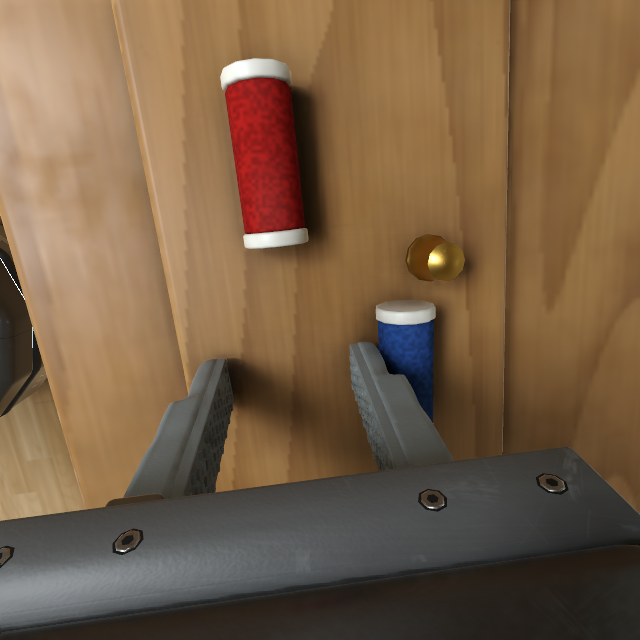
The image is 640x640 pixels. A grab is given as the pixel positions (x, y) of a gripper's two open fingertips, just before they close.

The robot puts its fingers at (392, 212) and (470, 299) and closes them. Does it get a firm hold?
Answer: Yes

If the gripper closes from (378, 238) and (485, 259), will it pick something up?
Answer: Yes

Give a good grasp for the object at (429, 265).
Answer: [[387, 245], [474, 266]]

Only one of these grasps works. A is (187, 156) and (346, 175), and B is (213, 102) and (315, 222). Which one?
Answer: A

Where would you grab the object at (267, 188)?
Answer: [[204, 171], [328, 158]]

